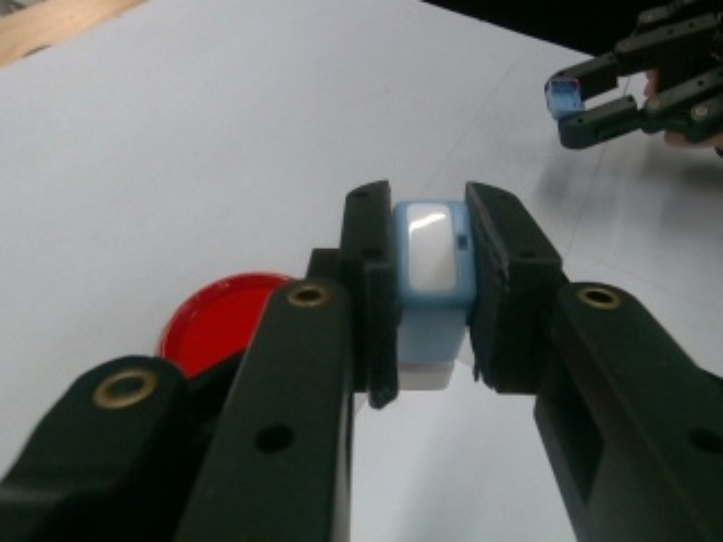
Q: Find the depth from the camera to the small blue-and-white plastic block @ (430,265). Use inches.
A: 3.9 in
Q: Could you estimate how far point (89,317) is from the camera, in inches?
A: 9.1 in
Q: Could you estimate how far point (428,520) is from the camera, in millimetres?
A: 184 mm
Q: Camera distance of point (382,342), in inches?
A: 3.4 in
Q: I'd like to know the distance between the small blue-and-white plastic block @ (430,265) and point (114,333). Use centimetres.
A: 18.0 cm
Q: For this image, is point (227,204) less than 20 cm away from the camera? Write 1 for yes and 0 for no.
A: 0
